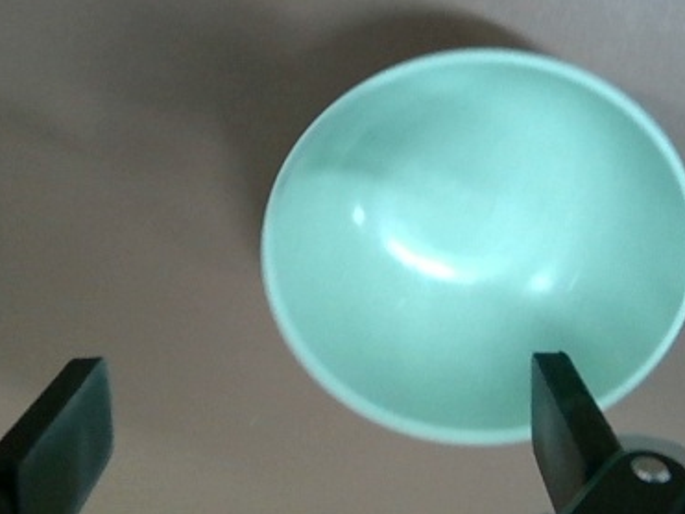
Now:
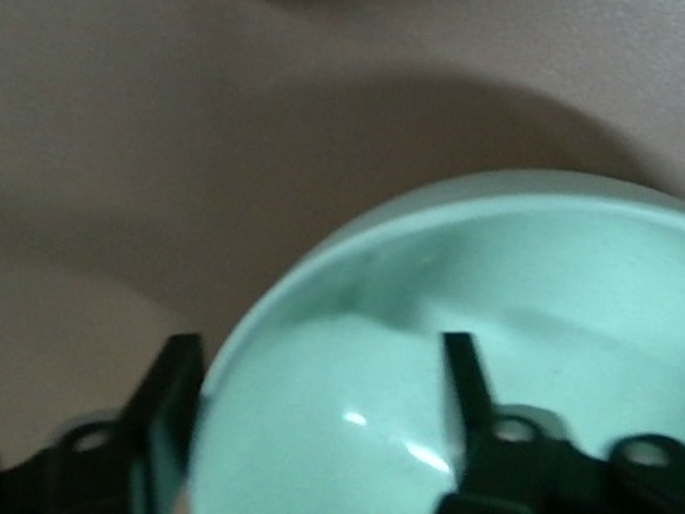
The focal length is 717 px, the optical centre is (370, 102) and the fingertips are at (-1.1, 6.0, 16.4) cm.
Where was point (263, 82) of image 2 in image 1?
[295, 10]
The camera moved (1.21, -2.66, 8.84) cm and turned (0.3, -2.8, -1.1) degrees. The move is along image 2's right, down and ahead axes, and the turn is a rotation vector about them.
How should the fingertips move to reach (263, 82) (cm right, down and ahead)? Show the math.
Same point in image 1: (295, 10)
Lens distortion: small
Without the rotation = (295, 10) rotated by (-0.3, 2.8, 1.1) degrees = (332, 13)
Parallax in x = 332 - 263 = 69 px
Pixels from centre = 332 - 370 = -38 px
Depth = (focal length * move right - pixels from centre * move ahead) / parallax = (717 * 1.21 - (-38) * 8.84) / 69 = (867.57 - (-335.92)) / 69 = 1203.49 / 69 = 17.4 cm
Right of the camera = (x - centre x) * depth / focal length = (263 - 370) * 17.4 / 717 = -2.6 cm
Down from the camera = (y - centre y) * depth / focal length = (82 - 102) * 17.4 / 717 = -0.5 cm
Offset = (right, down, depth) - fingertips = (-2.6, -0.5, 17.4) - (-1.1, 6.0, 16.4) = (-1.5, -6.5, 1.0) cm
Is that point where the fingertips would close? no
